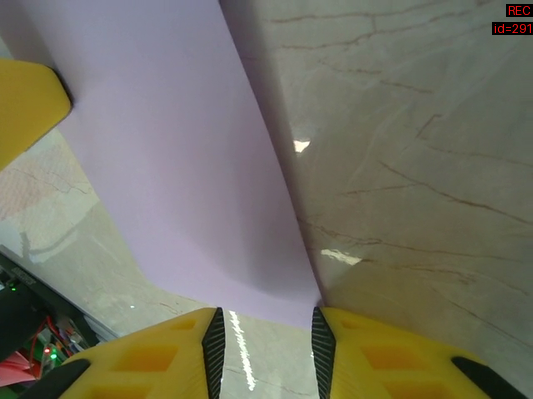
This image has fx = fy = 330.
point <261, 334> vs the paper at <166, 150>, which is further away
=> point <261, 334>
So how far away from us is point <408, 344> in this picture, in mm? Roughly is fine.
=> 68
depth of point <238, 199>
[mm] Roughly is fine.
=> 88
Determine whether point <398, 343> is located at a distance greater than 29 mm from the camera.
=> Yes
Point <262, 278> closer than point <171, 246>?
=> Yes
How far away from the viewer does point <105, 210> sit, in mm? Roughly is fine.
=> 143
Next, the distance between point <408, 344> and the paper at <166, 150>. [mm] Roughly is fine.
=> 78
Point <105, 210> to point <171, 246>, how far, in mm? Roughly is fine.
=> 40
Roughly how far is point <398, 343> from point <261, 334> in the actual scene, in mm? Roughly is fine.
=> 64
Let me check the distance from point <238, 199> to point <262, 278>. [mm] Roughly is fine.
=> 29
